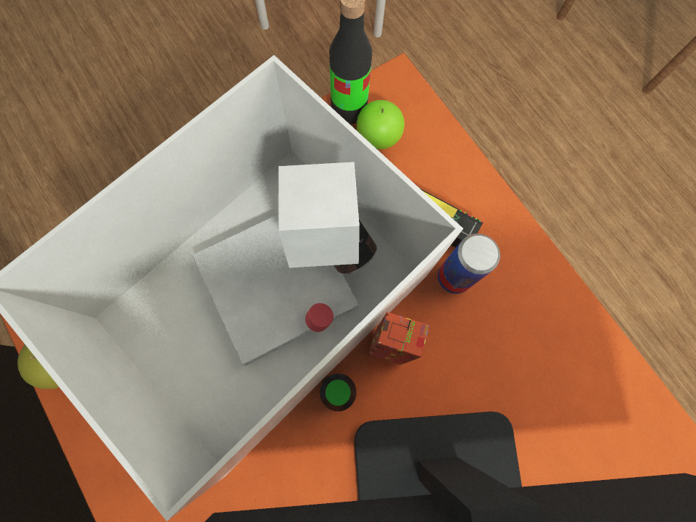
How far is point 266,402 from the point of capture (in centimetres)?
65.9

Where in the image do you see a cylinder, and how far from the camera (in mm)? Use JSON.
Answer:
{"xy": [319, 317], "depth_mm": 636}

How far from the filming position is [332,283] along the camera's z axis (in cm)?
67.7

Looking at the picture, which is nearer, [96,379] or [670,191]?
[96,379]

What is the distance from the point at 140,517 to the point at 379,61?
4.659ft

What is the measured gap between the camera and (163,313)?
0.689 m

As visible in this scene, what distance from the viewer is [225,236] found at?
0.721m

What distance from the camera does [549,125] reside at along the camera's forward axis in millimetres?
1504

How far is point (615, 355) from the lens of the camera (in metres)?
0.687

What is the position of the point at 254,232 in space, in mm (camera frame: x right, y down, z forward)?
(-139, -42, 695)

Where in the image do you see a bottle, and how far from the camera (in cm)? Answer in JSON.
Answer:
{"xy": [338, 392], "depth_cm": 56.3}

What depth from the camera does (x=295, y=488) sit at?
2.079 ft

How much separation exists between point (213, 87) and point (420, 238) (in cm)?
118.5

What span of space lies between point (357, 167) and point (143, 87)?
122.4 cm

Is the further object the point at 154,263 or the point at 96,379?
the point at 154,263

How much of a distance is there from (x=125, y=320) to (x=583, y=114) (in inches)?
58.11

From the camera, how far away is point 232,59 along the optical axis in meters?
1.549

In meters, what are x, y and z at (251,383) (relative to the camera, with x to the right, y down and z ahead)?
(-0.137, 0.173, 0.665)
